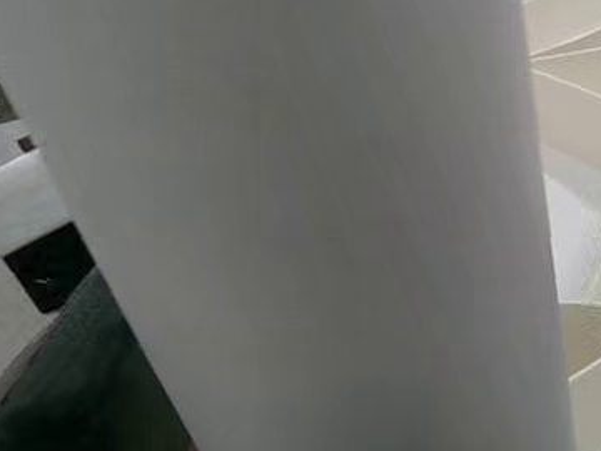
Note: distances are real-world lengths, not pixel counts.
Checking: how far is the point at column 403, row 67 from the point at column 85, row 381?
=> 41 millimetres
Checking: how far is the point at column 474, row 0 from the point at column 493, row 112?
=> 10 millimetres
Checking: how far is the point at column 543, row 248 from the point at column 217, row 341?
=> 33 millimetres
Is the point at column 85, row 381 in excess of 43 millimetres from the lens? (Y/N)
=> Y
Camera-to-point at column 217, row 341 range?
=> 62 millimetres
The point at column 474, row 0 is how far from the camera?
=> 55 millimetres
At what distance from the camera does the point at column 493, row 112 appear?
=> 59 millimetres
